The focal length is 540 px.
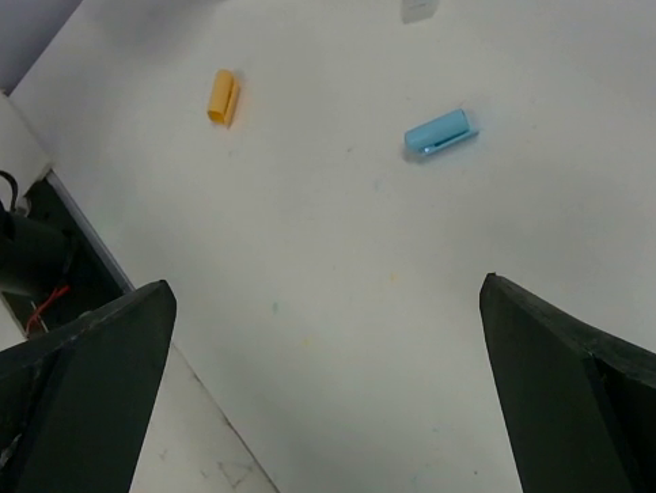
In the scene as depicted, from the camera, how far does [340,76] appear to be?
0.395 metres

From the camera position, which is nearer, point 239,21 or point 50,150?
point 239,21

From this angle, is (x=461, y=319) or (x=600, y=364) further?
(x=461, y=319)

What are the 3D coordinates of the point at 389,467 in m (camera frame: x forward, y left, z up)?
(0.302, -0.034, -0.123)

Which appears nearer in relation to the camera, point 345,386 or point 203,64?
point 345,386

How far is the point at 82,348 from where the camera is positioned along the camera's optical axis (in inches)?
3.96

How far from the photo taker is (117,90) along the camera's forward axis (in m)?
0.520

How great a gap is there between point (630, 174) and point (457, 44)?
0.475 ft

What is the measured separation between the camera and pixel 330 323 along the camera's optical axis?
0.344m

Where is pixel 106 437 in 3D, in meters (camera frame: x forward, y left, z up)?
(0.110, 0.044, -0.038)

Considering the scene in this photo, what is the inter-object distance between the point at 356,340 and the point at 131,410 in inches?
8.65

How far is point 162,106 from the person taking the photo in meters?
0.481

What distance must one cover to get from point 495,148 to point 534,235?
0.061 m

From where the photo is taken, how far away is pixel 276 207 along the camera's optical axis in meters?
0.389

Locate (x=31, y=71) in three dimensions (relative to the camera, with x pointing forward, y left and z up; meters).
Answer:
(0.608, 0.337, 0.200)

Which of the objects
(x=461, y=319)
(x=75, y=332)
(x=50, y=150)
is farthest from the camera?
(x=50, y=150)

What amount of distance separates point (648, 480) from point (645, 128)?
27.1 cm

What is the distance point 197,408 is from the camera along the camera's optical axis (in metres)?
0.372

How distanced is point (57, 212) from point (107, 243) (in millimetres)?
77

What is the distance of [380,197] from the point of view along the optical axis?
13.81 inches

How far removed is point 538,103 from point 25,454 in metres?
0.314

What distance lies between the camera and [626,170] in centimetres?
28.4

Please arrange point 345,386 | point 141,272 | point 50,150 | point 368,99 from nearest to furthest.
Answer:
1. point 345,386
2. point 368,99
3. point 141,272
4. point 50,150
